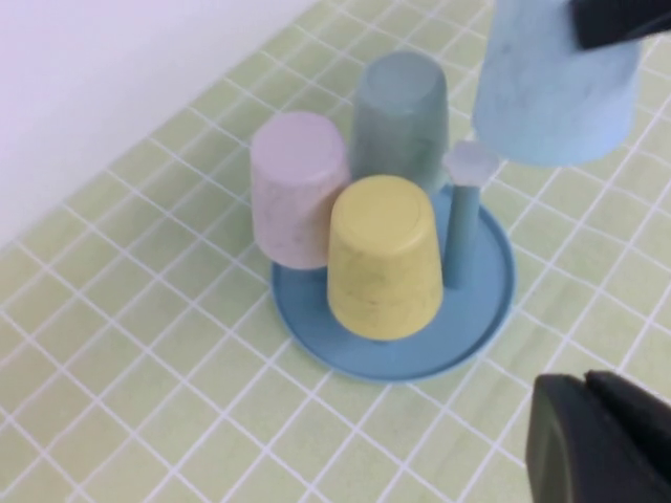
Ranking the point at column 594, row 153 and the point at column 625, row 166 by depth, the farther comes out as the point at column 625, row 166.
Along the camera's viewing axis, the point at column 300, row 166 is 15.3 in out.
Of the point at column 397, row 22 and the point at column 137, row 236, the shallower in depth is the point at column 137, row 236.
The Euclidean distance from the point at column 300, row 166 to the point at column 397, row 22 measures 14.2 in.
